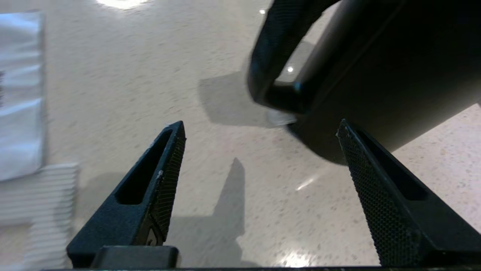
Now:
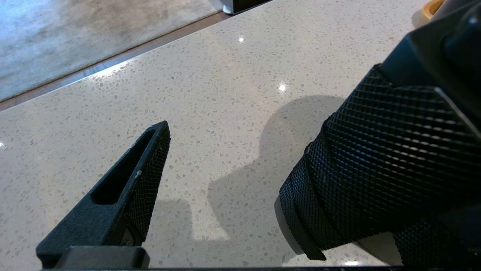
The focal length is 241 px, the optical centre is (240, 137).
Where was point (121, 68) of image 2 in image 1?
out of view
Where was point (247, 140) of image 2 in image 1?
hidden
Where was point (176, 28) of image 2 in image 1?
out of view
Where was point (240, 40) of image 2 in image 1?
out of view
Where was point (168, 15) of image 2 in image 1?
out of view
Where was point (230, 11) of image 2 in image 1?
out of view
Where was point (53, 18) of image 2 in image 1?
out of view
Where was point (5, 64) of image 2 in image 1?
out of view
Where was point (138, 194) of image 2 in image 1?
on the gripper
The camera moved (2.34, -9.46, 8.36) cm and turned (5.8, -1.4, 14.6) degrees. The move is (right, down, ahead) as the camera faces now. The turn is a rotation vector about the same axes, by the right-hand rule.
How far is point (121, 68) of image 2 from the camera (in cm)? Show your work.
In image 1: out of view, so can't triangulate
Depth ≈ 27.0 cm
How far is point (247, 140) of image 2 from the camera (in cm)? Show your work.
In image 1: hidden, so can't triangulate
Depth ≈ 22.9 cm
